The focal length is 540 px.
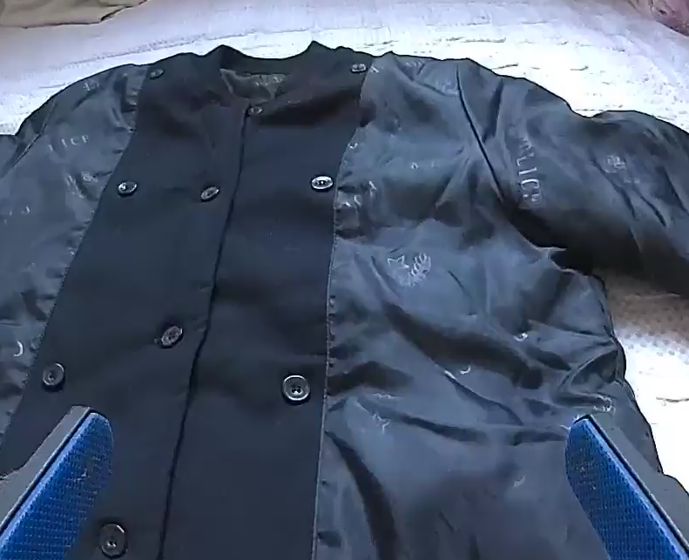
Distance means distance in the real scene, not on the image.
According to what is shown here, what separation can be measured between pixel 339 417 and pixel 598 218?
0.593 feet

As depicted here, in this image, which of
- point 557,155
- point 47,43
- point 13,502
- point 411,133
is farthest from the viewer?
point 47,43

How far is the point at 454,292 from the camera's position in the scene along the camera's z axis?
28.7 centimetres

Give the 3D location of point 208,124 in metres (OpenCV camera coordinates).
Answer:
(-0.113, -0.129, 0.428)

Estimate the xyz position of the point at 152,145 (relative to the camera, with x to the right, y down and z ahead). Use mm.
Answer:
(-156, -109, 412)

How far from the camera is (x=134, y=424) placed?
0.819 feet

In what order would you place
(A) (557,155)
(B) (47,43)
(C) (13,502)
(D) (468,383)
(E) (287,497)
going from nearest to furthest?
1. (C) (13,502)
2. (E) (287,497)
3. (D) (468,383)
4. (A) (557,155)
5. (B) (47,43)

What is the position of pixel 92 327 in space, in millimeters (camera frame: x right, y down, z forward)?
(-148, 29, 294)

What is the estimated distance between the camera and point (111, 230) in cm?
34.8

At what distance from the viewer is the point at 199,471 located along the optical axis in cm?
23.1

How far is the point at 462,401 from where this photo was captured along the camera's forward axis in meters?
0.242

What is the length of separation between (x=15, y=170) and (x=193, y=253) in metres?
0.196

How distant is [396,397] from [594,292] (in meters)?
0.125

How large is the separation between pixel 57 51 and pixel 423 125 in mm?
574

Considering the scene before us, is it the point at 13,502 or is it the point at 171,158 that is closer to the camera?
the point at 13,502

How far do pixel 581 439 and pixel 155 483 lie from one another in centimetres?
19.1

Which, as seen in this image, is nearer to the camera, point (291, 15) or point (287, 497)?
point (287, 497)

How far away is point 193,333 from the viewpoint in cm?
28.7

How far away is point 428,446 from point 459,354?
0.186 ft

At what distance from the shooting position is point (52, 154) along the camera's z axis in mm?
399

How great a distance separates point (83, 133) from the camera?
0.421 meters

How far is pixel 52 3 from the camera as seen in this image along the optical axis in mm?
754

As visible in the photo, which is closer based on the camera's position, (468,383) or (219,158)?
(468,383)
